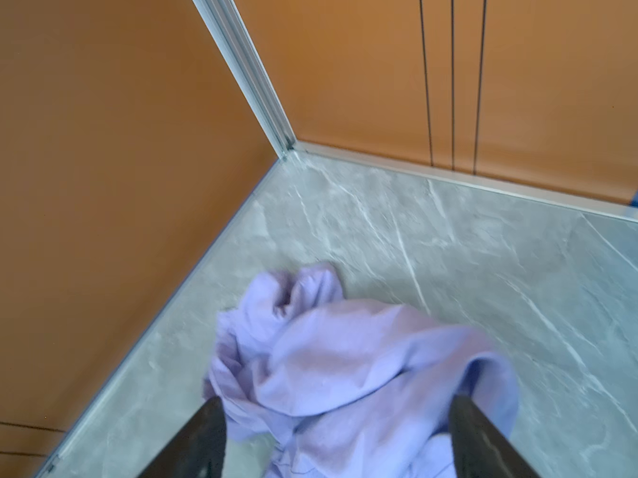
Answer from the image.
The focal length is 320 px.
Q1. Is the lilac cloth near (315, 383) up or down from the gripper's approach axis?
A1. Down

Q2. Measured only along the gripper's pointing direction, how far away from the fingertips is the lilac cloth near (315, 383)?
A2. 6.4 inches

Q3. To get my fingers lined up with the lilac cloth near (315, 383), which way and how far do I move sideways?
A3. Left by 0.8 inches

